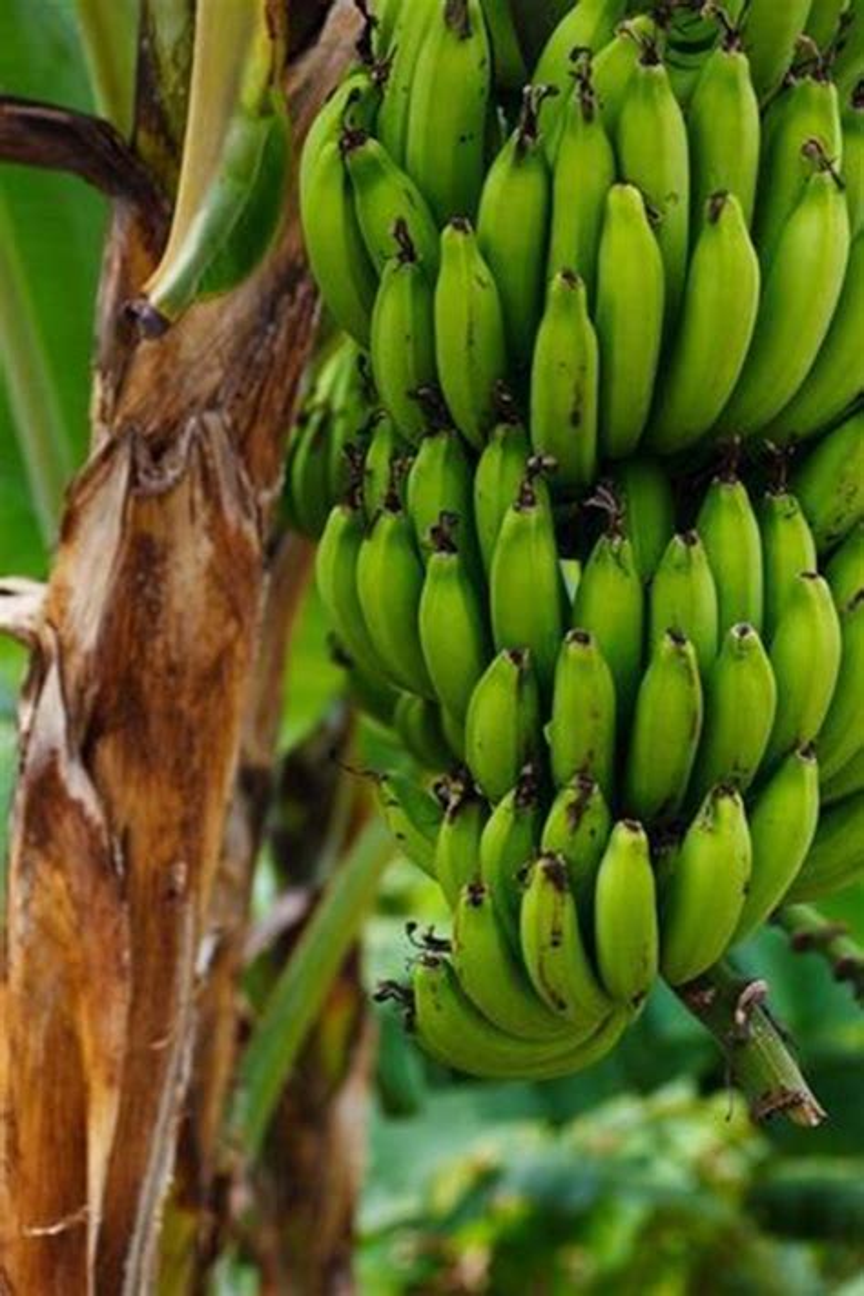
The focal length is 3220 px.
Is the curved banana at (629, 319) more than 0.05 m in width? (Y/N) Answer: N
Is the green banana at (518, 228)'s width bigger than 0.019 m? (Y/N) Answer: Y
the depth at the banana stem at (751, 1045)? Round it. Answer: It's 1.8 m away.
Check whether the width of the banana stem at (751, 1045) is under 0.08 m. (Y/N) Answer: Y
